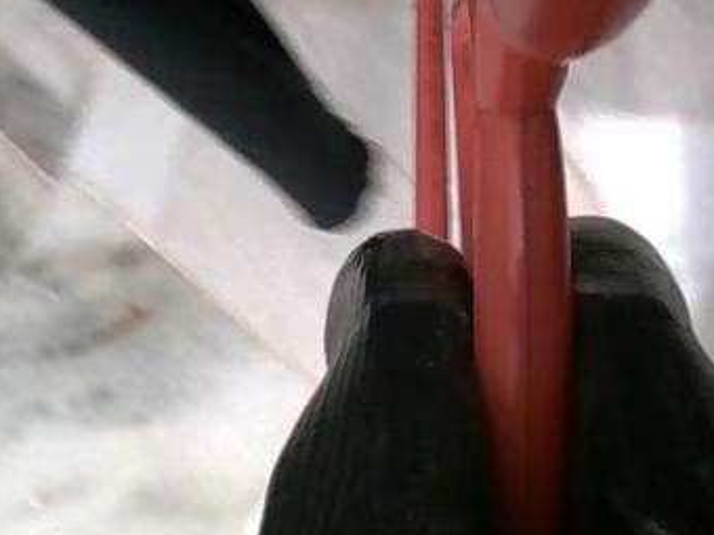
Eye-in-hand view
<question>Which is closer to where the photo was taken from, the point at x=55, y=181 or the point at x=622, y=393?</question>
<answer>The point at x=622, y=393</answer>
<question>How far off is the point at x=601, y=114 from whoever took this picture?</question>
<answer>27.0 inches</answer>
<question>Say whether the point at x=137, y=445 sits closer to the lens than the point at x=431, y=353 does. (Y/N)</question>
<answer>N</answer>
<question>What's the camera depth reading for the point at x=498, y=45?</question>
<answer>2.6 inches</answer>
<question>In this picture, how far from the camera is the point at x=263, y=259?</question>
<answer>30.3 inches</answer>
<question>Kindly provide the distance between the point at x=622, y=393 and the point at x=431, y=353.</question>
<answer>0.6 inches</answer>
